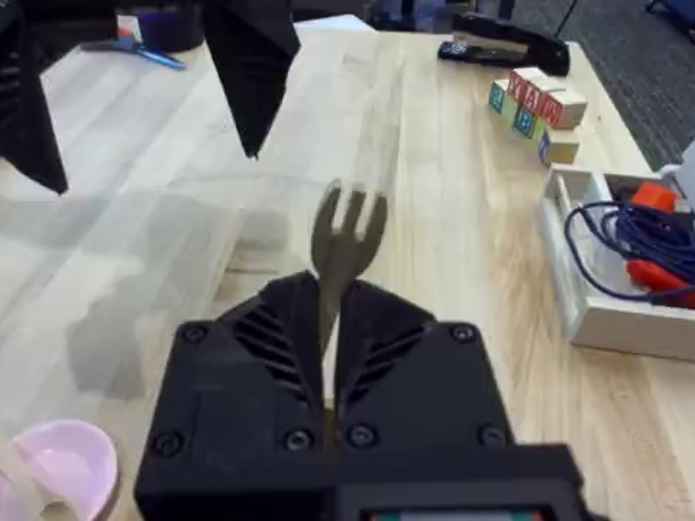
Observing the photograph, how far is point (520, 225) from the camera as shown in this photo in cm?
50.1

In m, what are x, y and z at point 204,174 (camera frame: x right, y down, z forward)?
(-0.149, -0.090, 0.544)

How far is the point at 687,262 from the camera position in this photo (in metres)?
0.396

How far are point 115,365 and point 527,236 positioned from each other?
0.361 m

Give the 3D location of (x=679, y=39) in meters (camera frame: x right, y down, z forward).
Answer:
(2.064, -1.378, 3.369)

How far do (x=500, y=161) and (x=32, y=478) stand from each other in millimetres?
505

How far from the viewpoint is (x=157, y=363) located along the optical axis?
1.210 ft

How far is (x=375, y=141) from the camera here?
0.605 meters

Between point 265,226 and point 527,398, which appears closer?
point 527,398

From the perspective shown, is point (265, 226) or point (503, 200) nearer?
point (265, 226)

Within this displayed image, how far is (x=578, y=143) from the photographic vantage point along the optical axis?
0.561 meters

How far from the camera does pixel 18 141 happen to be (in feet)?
0.782

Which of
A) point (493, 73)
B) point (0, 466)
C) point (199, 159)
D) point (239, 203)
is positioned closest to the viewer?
point (0, 466)

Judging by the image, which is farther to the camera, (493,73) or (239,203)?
(493,73)

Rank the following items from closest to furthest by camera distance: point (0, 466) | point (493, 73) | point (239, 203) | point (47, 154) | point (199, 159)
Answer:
point (47, 154), point (0, 466), point (239, 203), point (199, 159), point (493, 73)

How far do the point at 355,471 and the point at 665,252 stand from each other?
0.377 metres

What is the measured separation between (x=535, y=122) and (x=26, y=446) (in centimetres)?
56.6

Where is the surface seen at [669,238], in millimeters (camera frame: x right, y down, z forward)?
(250, -18, 423)

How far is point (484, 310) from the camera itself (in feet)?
1.375

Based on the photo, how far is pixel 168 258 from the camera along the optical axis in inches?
17.68

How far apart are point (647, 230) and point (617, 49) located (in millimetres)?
3336

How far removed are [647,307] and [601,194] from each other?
0.439 ft

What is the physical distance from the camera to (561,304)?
42.5 centimetres
